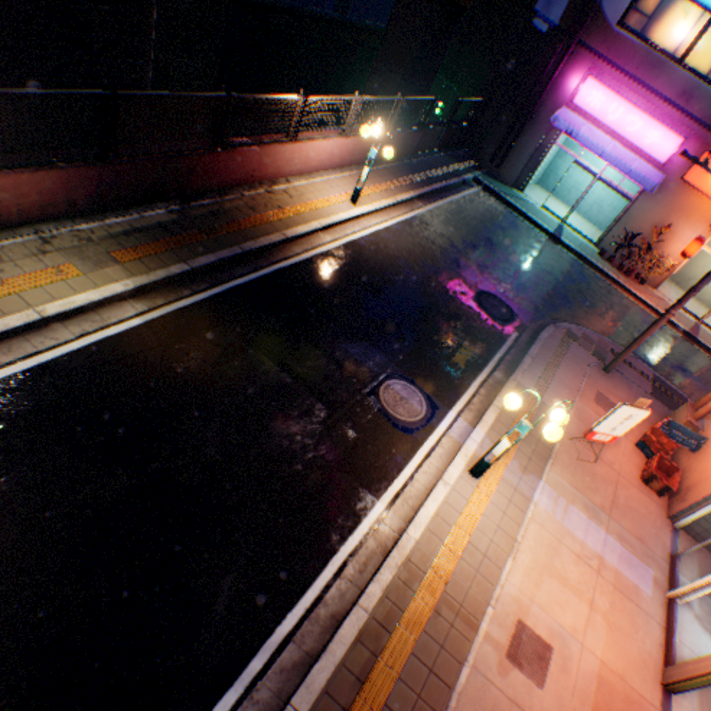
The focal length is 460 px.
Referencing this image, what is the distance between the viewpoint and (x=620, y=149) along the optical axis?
18.6 m

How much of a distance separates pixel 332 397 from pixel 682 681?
727 cm

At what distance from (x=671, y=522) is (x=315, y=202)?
468 inches

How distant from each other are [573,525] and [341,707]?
5.48 m

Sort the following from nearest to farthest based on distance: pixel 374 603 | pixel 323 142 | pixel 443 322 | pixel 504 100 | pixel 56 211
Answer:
pixel 374 603 → pixel 56 211 → pixel 443 322 → pixel 323 142 → pixel 504 100

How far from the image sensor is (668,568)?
8.49m

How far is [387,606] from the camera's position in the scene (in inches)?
241

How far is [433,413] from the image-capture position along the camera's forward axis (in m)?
9.43

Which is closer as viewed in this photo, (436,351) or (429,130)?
(436,351)

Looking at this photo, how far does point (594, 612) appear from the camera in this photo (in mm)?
7222

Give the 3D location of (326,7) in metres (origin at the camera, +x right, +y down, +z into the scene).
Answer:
(-3.12, -41.48, 58.11)

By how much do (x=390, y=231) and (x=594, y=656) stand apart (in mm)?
11656

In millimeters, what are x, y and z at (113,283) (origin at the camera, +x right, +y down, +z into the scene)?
(-4110, -1211, 8403)

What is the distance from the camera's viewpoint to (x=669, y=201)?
1835 centimetres

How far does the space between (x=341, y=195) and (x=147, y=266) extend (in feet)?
22.6

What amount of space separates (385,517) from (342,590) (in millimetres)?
1402

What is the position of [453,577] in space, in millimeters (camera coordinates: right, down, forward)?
(1512, 3398, 6771)

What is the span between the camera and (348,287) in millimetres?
11354

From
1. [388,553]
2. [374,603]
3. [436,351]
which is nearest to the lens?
[374,603]

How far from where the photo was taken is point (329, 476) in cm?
749

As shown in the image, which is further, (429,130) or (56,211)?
(429,130)

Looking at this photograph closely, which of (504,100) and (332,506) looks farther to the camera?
(504,100)

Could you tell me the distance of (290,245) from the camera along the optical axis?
1161 centimetres
